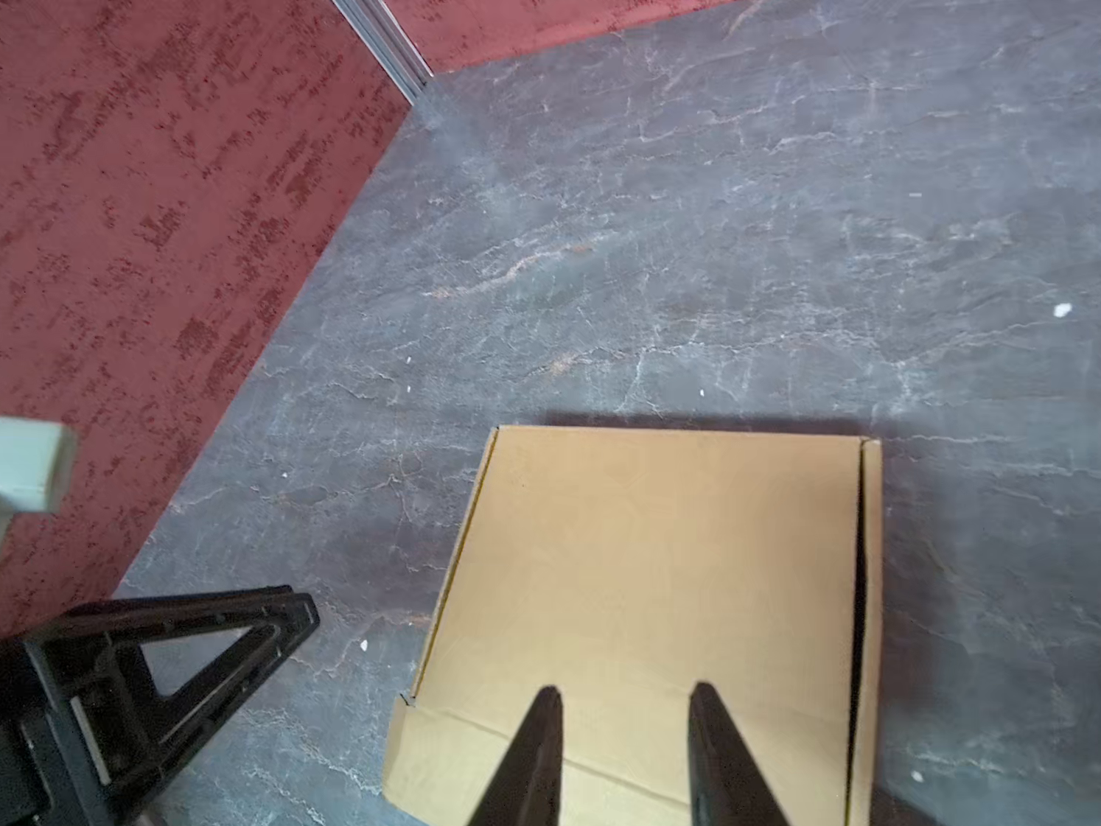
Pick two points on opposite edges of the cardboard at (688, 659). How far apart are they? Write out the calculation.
Real size ≈ 20.4 cm
Opposite edges: (424, 651), (878, 665)
Size in the image = √((878 - 424)² + (665 - 651)²) = 454 px
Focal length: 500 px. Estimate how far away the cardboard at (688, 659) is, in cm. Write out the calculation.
Distance = focal length × real size / size in the image = 500 × 20.4 / 454 = 22.5 cm
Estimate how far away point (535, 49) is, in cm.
56.0
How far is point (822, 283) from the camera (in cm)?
28.7
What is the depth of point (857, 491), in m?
0.198
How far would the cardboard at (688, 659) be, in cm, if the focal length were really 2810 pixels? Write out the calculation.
Distance = focal length × real size / size in the image = 2810 × 20.4 / 454 = 126.3 cm
